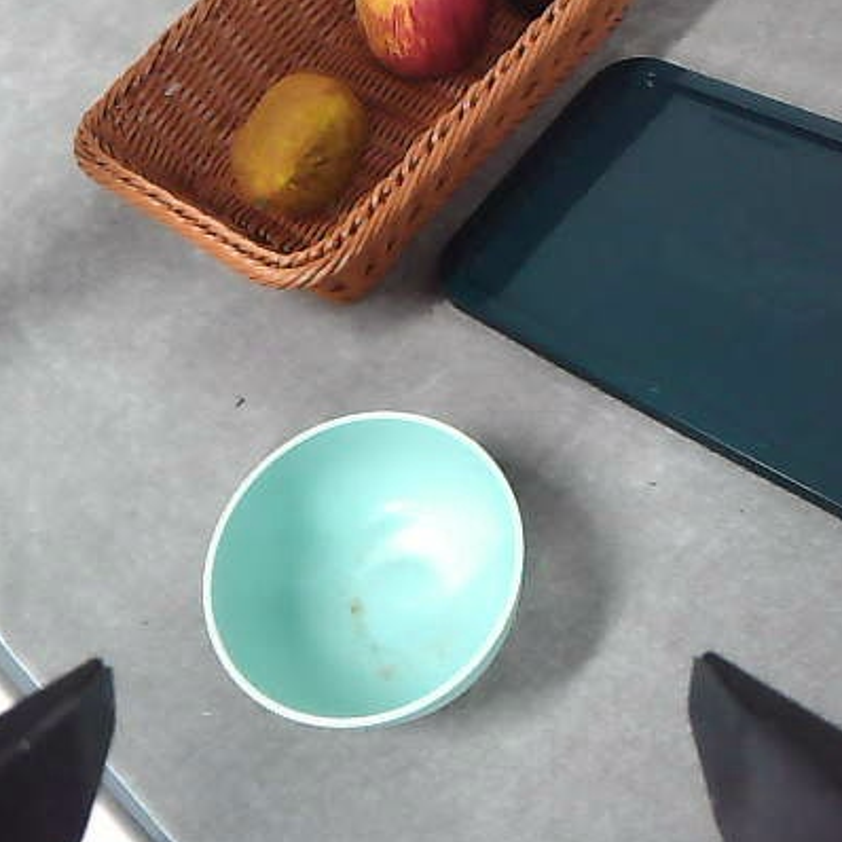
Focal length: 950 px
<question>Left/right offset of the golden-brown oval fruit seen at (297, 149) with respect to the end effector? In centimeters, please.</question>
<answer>Left: 5.0 cm</answer>
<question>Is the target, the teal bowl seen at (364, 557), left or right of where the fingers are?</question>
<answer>Left</answer>
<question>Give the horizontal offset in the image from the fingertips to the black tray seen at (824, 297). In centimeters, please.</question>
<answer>Right: 17.3 cm</answer>
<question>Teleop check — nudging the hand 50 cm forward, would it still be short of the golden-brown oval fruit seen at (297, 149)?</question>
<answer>No</answer>
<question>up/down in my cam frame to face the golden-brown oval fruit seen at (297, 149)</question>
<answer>Up</answer>
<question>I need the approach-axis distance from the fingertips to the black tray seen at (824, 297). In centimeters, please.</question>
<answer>28.5 cm</answer>
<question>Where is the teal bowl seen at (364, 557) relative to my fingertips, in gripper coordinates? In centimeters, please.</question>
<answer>Left: 1.6 cm, then down: 11.1 cm, then forward: 25.3 cm</answer>
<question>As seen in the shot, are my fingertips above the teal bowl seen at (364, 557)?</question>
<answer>No</answer>
